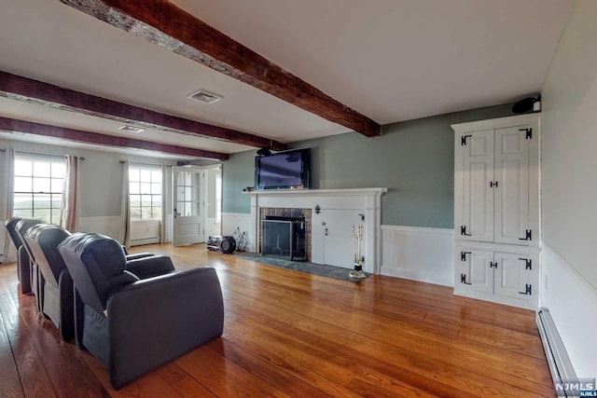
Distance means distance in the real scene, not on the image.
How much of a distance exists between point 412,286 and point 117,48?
4.14 metres

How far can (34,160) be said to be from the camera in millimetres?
5539

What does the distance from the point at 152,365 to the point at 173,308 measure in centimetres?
38

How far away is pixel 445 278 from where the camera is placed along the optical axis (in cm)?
378

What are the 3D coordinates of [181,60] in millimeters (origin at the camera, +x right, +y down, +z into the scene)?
(-1003, -1190, 2332)

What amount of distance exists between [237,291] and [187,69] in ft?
8.59

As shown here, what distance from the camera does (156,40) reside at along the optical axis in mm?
1753

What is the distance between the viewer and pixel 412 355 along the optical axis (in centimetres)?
210

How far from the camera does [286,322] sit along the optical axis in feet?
8.64

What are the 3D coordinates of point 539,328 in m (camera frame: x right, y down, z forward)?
(2.16, 1.16, 2.44)

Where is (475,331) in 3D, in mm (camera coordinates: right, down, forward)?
(1614, 1210, 2486)

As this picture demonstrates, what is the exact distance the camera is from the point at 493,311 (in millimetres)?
2916

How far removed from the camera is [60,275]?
89.3 inches

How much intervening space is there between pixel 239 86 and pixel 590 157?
275 cm

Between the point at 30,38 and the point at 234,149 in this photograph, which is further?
the point at 234,149

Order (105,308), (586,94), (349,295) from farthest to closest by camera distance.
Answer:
(349,295) → (105,308) → (586,94)

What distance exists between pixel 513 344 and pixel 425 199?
6.81 feet

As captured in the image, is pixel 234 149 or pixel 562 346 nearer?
pixel 562 346

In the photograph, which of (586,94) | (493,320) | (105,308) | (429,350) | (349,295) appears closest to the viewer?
(586,94)

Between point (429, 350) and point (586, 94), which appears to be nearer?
point (586, 94)

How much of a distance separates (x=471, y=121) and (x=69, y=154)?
297 inches

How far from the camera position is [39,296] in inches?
109

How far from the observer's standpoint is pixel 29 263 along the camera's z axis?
3.35m
